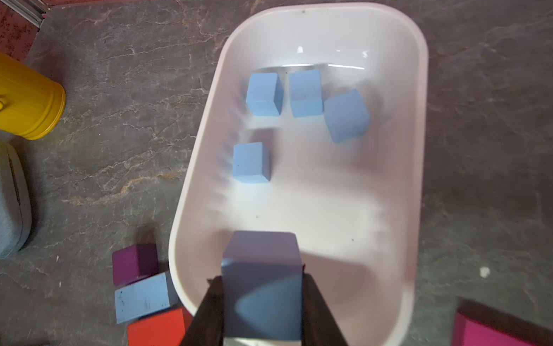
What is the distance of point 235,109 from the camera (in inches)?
9.16

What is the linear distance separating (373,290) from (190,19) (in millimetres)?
370

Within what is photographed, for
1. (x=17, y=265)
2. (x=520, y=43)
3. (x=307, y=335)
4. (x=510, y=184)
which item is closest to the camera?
(x=307, y=335)

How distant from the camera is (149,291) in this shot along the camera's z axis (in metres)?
0.227

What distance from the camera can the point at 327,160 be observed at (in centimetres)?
23.4

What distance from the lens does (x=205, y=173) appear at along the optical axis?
20.2cm

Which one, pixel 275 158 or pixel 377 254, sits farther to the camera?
pixel 275 158

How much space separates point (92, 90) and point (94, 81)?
0.015m

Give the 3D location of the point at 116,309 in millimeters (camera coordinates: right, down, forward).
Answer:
(-158, 125, 229)

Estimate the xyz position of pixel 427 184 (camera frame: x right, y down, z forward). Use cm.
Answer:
(12.8, 0.8, 21.6)

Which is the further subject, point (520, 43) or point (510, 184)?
point (520, 43)

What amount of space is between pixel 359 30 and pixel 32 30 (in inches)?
25.36

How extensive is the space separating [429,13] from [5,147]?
0.554 m

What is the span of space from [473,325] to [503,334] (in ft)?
0.053

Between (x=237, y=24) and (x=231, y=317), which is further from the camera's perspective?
(x=237, y=24)

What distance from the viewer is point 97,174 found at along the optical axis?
288mm

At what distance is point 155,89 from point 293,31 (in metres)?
0.197

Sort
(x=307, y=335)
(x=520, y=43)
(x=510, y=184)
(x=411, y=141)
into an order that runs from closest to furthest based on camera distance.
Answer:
1. (x=307, y=335)
2. (x=411, y=141)
3. (x=510, y=184)
4. (x=520, y=43)

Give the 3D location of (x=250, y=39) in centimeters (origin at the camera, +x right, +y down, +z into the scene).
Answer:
(-2.5, -12.0, 21.9)

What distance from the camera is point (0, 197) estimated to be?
0.872 ft

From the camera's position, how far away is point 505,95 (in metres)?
0.219

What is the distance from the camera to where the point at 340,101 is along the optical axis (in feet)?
0.697

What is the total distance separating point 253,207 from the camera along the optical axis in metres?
0.237
